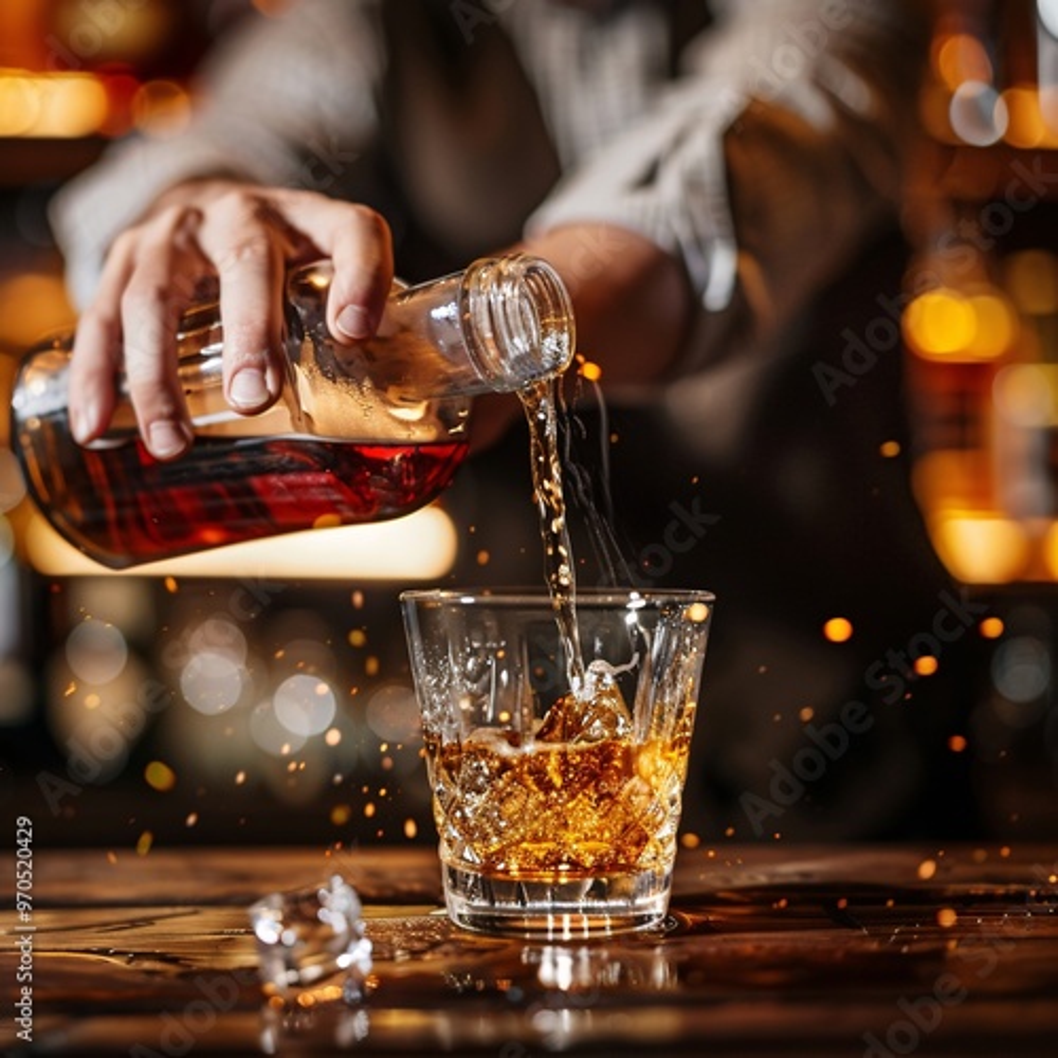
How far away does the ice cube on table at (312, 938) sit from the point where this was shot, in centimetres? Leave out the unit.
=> 68.7
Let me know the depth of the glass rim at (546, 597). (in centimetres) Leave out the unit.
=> 76.6
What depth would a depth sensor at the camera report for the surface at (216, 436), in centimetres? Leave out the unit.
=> 87.3
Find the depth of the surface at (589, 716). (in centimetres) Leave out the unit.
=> 76.2
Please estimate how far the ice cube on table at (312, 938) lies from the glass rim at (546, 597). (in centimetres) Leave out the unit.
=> 13.5
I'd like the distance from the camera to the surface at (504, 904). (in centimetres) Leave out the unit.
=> 75.9
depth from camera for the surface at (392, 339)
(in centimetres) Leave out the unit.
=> 83.1
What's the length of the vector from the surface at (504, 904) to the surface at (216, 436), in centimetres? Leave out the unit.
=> 20.7
